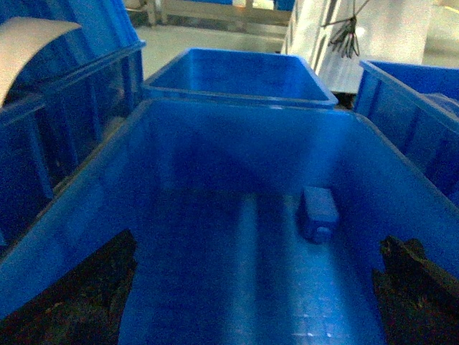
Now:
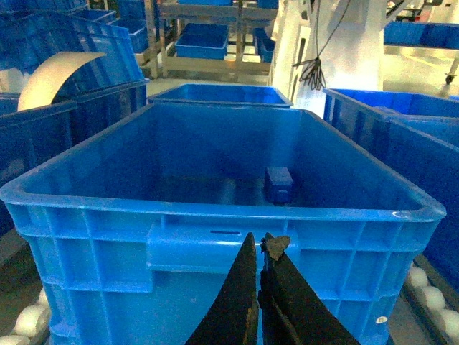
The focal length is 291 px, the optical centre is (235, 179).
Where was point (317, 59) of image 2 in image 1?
[352, 19]
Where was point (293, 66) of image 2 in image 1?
[321, 26]
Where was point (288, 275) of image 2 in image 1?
on the gripper
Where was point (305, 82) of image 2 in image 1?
[335, 47]
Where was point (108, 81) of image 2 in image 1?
[90, 53]
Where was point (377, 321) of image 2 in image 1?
out of view
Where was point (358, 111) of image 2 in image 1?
[414, 106]
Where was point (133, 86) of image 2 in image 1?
[125, 54]
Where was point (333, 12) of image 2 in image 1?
out of view
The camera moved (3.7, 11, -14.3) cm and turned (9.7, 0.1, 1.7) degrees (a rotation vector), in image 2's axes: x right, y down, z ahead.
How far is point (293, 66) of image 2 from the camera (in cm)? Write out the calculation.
In image 1: (321, 26)
Lens distortion: small
With the camera's turn undone = (321, 26) rotated by (-9.7, -0.1, -1.7) degrees = (311, 82)
Parallax in x = 311 − 293 = 18 px
Pixels from centre = 311 − 235 = 76 px
Depth = (focal length × move right − pixels from centre × move ahead) / parallax = (291 × 3.7 − 76 × (-14.3)) / 18 = (1076.7 − (-1086.8)) / 18 = 2163.5 / 18 = 120.2 cm
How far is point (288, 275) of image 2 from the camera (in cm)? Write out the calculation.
In image 1: it moves with the camera, so can't triangulate
Depth by eye ≈ 7.8 cm
